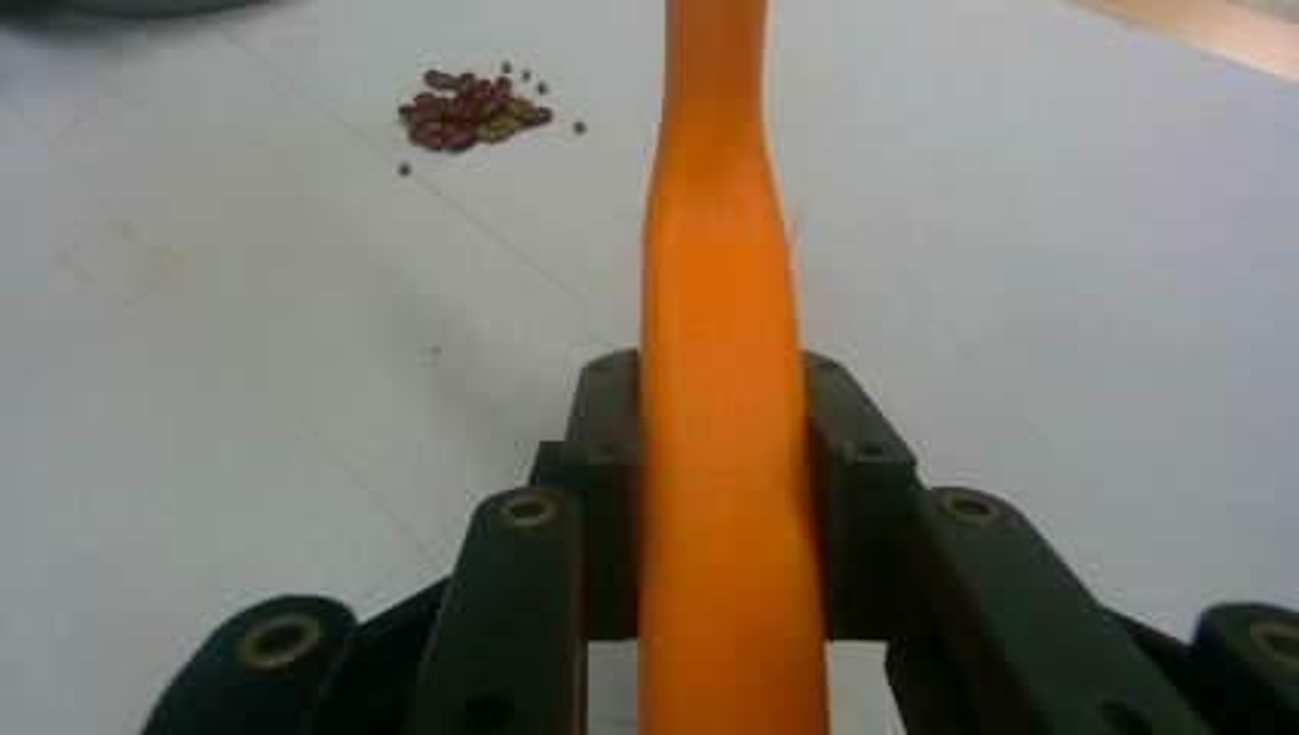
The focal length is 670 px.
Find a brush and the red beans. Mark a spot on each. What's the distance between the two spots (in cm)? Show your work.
Brush: at (721, 335), depth ≈ 9.3 cm
Red beans: at (467, 108), depth ≈ 28.6 cm
Gap in the image plane ≈ 13.8 cm
Depth gap = 28.6 - 9.3 = 19.3 cm
Distance = sqrt(gap in the image plane^2 + depth gap^2) = sqrt(13.8^2 + 19.3^2) = 23.7 cm
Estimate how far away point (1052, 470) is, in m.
0.20
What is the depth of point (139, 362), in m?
0.22
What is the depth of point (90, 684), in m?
0.17
